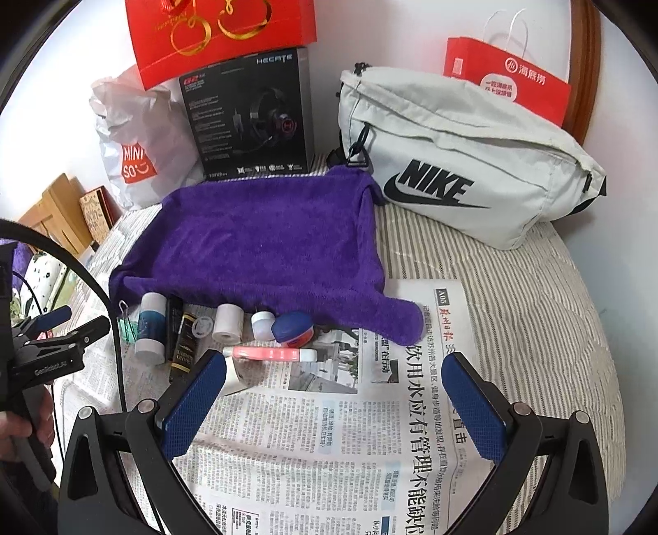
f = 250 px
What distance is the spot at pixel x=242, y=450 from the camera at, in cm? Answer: 16.3
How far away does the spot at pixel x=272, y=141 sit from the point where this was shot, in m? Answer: 0.379
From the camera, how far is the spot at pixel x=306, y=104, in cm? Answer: 35.6
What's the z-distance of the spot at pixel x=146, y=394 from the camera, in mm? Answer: 191
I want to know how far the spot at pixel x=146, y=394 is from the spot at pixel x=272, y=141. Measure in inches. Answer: 16.3
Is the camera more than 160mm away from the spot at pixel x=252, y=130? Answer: Yep
